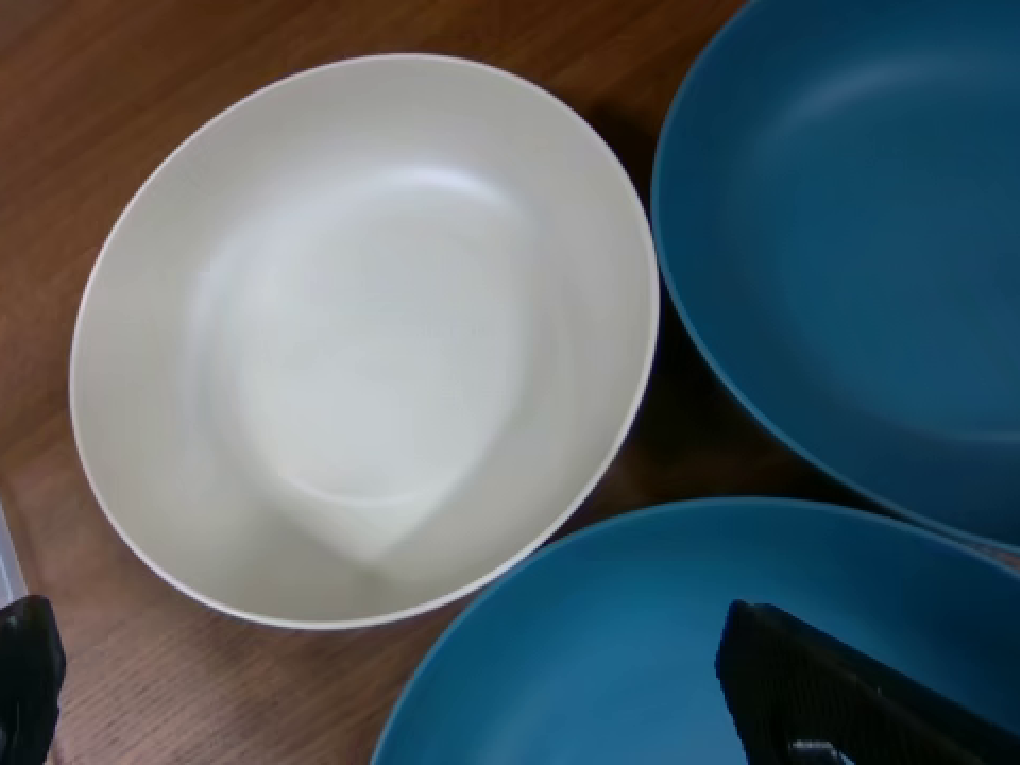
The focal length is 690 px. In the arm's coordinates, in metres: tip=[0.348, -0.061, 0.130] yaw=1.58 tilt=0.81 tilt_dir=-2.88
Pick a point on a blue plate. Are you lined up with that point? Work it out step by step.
Blue plate: pixel (568, 676)
Spot straight below the gripper: (501, 633)
Gap right in the image ~ 0.016 m
Gap up in the image ~ -0.013 m
Image right, in the arm's axes = (cos(yaw), sin(yaw)) = (cos(1.58), sin(1.58)) = (-0.009, 1.000)
Image up, in the arm's axes = (-sin(yaw), cos(yaw)) = (-1.000, -0.009)
Move = gap right * image right + gap up * image up = 0.016 * (-0.009, 1.000) + (-0.013) * (-1.000, -0.009) = (0.013, 0.016) m
Target = tip + move = (0.348, -0.061) + (0.013, 0.016) = (0.361, -0.045) m
Length of the move = sqrt(0.013**2 + 0.016**2) = 0.021 m
Lined up (within 0.02 m)? 0.021 >= 0.02, so no
